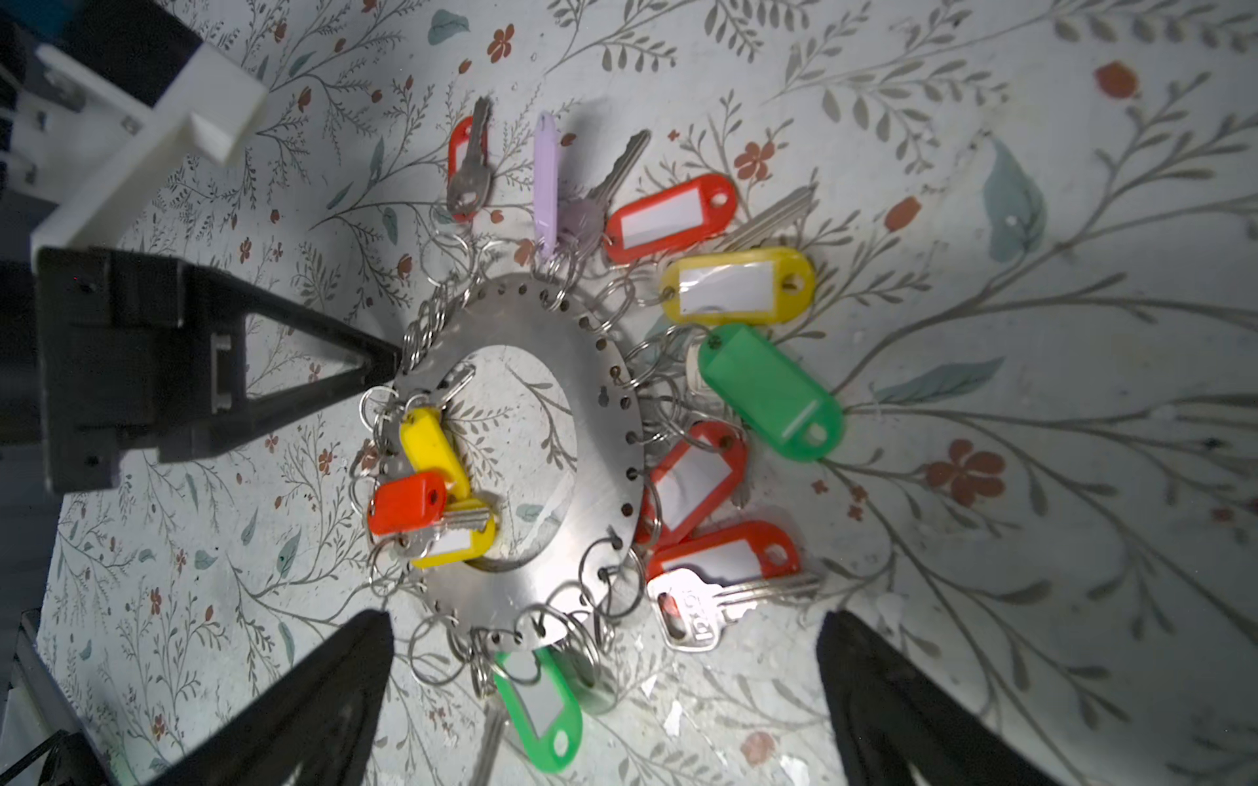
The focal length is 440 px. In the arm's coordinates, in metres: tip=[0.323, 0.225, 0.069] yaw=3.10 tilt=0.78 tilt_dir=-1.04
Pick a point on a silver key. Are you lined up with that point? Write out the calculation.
Silver key: at (721, 603)
Where the gripper would land, going straight down: (684, 574)
Error right in the image ≈ 0.011 m
Error up in the image ≈ -0.007 m
Image right, in the arm's axes = (cos(yaw), sin(yaw)) = (cos(3.10), sin(3.10)) = (-0.999, 0.042)
Image up, in the arm's axes = (-sin(yaw), cos(yaw)) = (-0.042, -0.999)
Move = error right × image right + error up × image up = 0.011 × (-0.999, 0.042) + (-0.007) × (-0.042, -0.999) = (-0.011, 0.007) m
Goal = tip + move = (0.323, 0.225) + (-0.011, 0.007) = (0.312, 0.232) m
Distance to move = √((-0.011)² + 0.007²) = 0.013 m
Lined up (within 0.02 m)? 0.013 < 0.02, so yes
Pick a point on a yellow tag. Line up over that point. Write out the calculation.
Yellow tag: at (433, 443)
Where the gripper would land, going straight down: (684, 574)
Error right in the image ≈ -0.110 m
Error up in the image ≈ 0.042 m
Image right, in the arm's axes = (cos(yaw), sin(yaw)) = (cos(3.10), sin(3.10)) = (-0.999, 0.042)
Image up, in the arm's axes = (-sin(yaw), cos(yaw)) = (-0.042, -0.999)
Move = error right × image right + error up × image up = -0.110 × (-0.999, 0.042) + 0.042 × (-0.042, -0.999) = (0.108, -0.047) m
Goal = tip + move = (0.323, 0.225) + (0.108, -0.047) = (0.431, 0.178) m
Distance to move = √(0.108² + (-0.047)²) = 0.118 m
Lined up before the move (within 0.02 m)? 0.118 ≥ 0.02, so no
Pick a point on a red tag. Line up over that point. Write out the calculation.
Red tag: at (408, 502)
Where the gripper would land, going straight down: (684, 574)
Error right in the image ≈ -0.118 m
Error up in the image ≈ 0.019 m
Image right, in the arm's axes = (cos(yaw), sin(yaw)) = (cos(3.10), sin(3.10)) = (-0.999, 0.042)
Image up, in the arm's axes = (-sin(yaw), cos(yaw)) = (-0.042, -0.999)
Move = error right × image right + error up × image up = -0.118 × (-0.999, 0.042) + 0.019 × (-0.042, -0.999) = (0.117, -0.024) m
Goal = tip + move = (0.323, 0.225) + (0.117, -0.024) = (0.440, 0.201) m
Distance to move = √(0.117² + (-0.024)²) = 0.119 m
Lined up before the move (within 0.02 m)? 0.119 ≥ 0.02, so no
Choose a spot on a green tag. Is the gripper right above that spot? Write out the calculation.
Green tag: at (538, 708)
Where the gripper would land, going straight down: (684, 574)
Error right in the image ≈ -0.060 m
Error up in the image ≈ -0.051 m
Image right, in the arm's axes = (cos(yaw), sin(yaw)) = (cos(3.10), sin(3.10)) = (-0.999, 0.042)
Image up, in the arm's axes = (-sin(yaw), cos(yaw)) = (-0.042, -0.999)
Move = error right × image right + error up × image up = -0.060 × (-0.999, 0.042) + (-0.051) × (-0.042, -0.999) = (0.062, 0.048) m
Goal = tip + move = (0.323, 0.225) + (0.062, 0.048) = (0.385, 0.273) m
Distance to move = √(0.062² + 0.048²) = 0.078 m
Lined up (within 0.02 m)? 0.078 ≥ 0.02, so no
